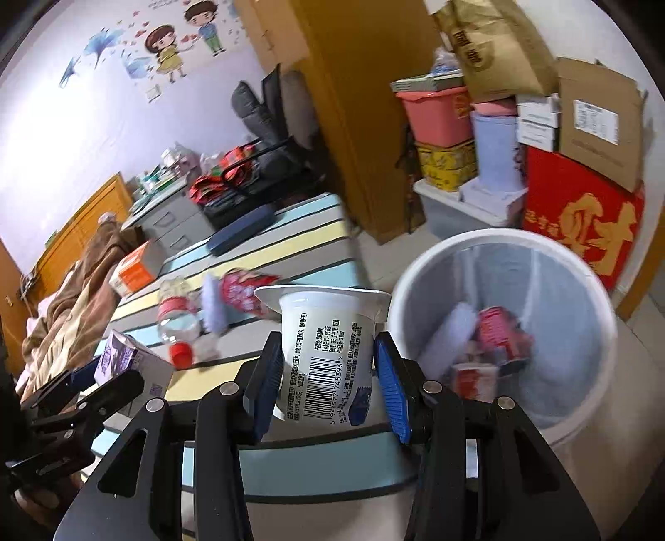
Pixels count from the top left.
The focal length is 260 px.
Pick the nearer of the spot at column 143, row 375 and the spot at column 492, row 189.
The spot at column 143, row 375

Tell me how far it is between the spot at column 441, row 123 and the spot at column 492, row 189. I need it in meters.
0.267 m

How far away from the viewer does the spot at column 231, row 167 sit, in meters?
0.761 m

